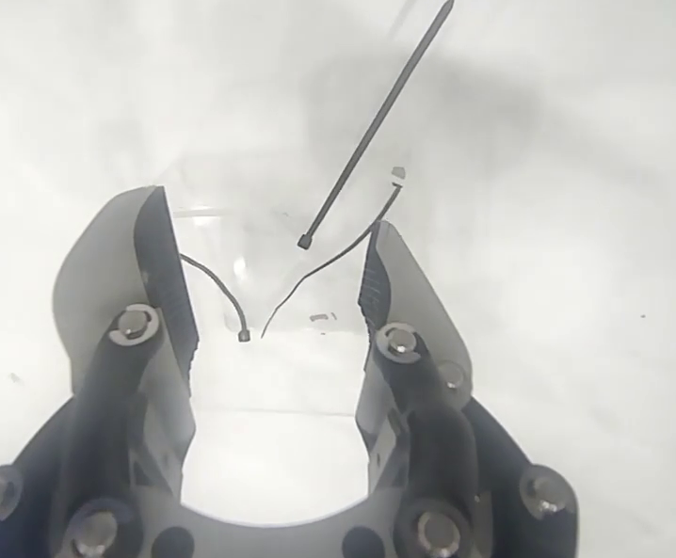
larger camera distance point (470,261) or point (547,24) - Point (470,261).
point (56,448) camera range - 7.3cm.
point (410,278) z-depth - 11.4cm.
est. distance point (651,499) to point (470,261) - 19.2cm.
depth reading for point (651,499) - 26.6cm.
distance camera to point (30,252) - 19.8cm.
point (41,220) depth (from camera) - 18.6cm.
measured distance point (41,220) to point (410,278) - 16.9cm.
